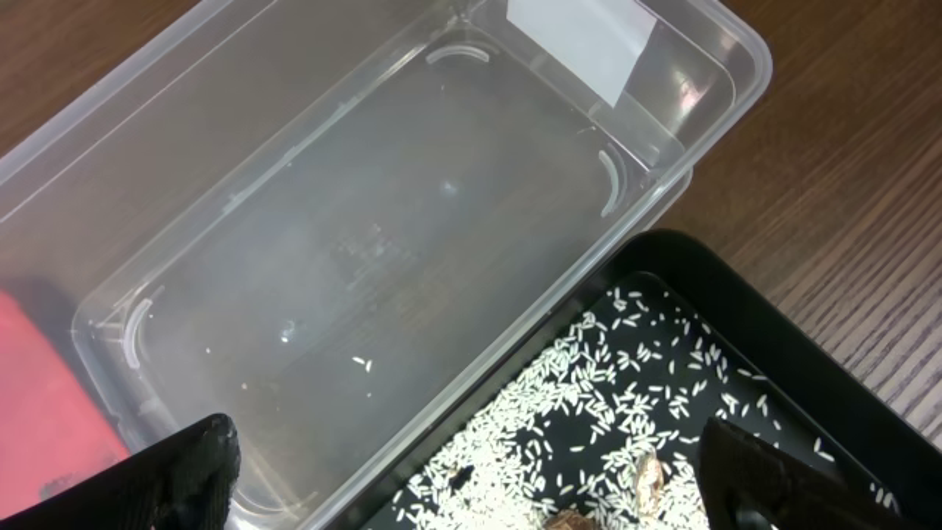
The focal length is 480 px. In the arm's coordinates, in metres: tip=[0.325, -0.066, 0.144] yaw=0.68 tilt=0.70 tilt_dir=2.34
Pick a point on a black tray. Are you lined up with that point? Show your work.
Black tray: pixel (888, 457)
Spot straight below the gripper: (488, 414)
Error right in the image ≈ 0.173 m
Error up in the image ≈ -0.015 m
Image right, in the arm's axes = (cos(yaw), sin(yaw)) = (cos(0.68), sin(0.68)) = (0.778, 0.629)
Image up, in the arm's axes = (-sin(yaw), cos(yaw)) = (-0.629, 0.778)
Move = error right * image right + error up * image up = 0.173 * (0.778, 0.629) + (-0.015) * (-0.629, 0.778) = (0.144, 0.097) m
Goal = tip + move = (0.325, -0.066) + (0.144, 0.097) = (0.469, 0.031) m
Length of the move = sqrt(0.144^2 + 0.097^2) = 0.174 m
Lined up (within 0.02 m)? 0.174 >= 0.02, so no
